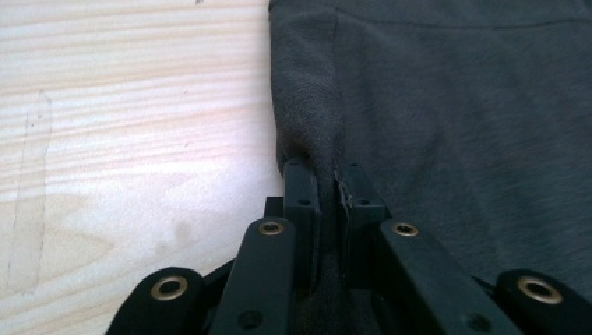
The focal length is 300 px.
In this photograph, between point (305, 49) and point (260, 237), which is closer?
point (260, 237)

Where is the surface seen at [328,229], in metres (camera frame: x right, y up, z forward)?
(0.010, -0.019, 0.092)

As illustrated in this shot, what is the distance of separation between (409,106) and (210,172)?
0.096 metres

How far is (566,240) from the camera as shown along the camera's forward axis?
107mm

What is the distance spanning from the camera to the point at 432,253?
0.065 metres

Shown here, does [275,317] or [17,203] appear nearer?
[275,317]

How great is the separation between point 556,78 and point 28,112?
0.271 meters

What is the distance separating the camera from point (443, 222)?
10.9cm

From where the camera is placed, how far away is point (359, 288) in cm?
8.1

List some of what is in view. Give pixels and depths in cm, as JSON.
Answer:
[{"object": "skirt", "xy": [461, 110], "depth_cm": 14.9}]

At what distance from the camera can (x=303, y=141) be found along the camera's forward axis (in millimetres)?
100

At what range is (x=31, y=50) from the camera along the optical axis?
0.152m

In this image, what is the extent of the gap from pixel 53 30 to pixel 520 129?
0.804ft

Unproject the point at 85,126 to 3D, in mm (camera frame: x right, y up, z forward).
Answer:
(-93, 18, 133)

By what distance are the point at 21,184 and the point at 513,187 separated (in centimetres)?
19.5

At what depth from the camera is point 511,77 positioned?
0.168m

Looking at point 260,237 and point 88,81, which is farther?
point 88,81

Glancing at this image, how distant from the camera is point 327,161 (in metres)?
0.098
